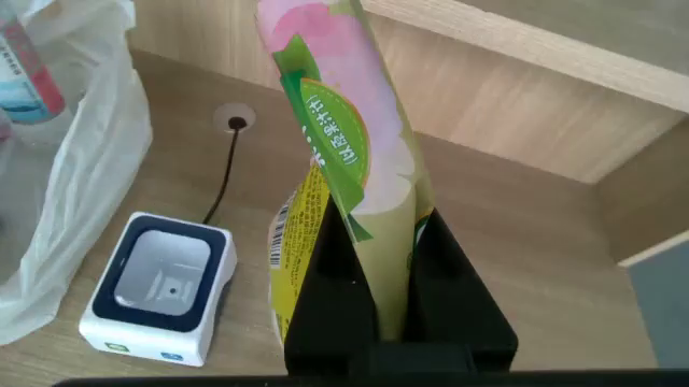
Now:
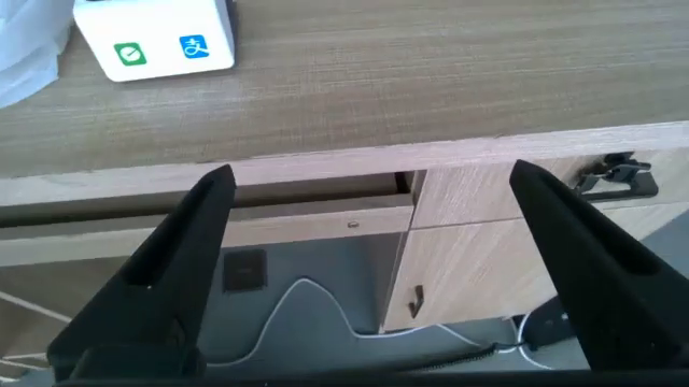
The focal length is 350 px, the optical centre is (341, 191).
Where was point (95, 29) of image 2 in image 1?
[92, 333]
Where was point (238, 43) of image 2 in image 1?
[219, 325]
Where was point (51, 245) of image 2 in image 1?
out of view
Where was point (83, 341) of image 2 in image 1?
on the gripper
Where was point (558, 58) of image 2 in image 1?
out of view
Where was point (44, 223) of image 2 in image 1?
out of view
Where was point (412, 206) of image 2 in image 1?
out of view
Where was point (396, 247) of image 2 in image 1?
out of view
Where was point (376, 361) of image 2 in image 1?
out of view
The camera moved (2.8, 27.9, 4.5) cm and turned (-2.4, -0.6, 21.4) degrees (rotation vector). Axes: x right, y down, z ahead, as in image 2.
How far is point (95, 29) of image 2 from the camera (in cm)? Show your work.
Same point in image 1: (92, 333)
Lens distortion: small
Without the rotation = (92, 333) rotated by (2.4, 0.6, -21.4) degrees = (167, 393)
Disparity in y = 393 - 29 = 364 px
Pixels from centre = 393 - 191 = 202 px
Depth = (focal length * move down - pixels from centre * move ahead) / disparity = (350 * 27.9 - 202 * 4.5) / 364 = (9765 - 909) / 364 = 8856 / 364 = 24.3 cm
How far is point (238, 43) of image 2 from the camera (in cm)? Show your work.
Same point in image 1: (219, 325)
Lens distortion: small
Without the rotation = (219, 325) rotated by (2.4, 0.6, -21.4) degrees = (278, 342)
Disparity in y = 342 - 43 = 299 px
Pixels from centre = 342 - 191 = 151 px
Depth = (focal length * move down - pixels from centre * move ahead) / disparity = (350 * 27.9 - 151 * 4.5) / 299 = (9765 - 679.5) / 299 = 9085.5 / 299 = 30.4 cm
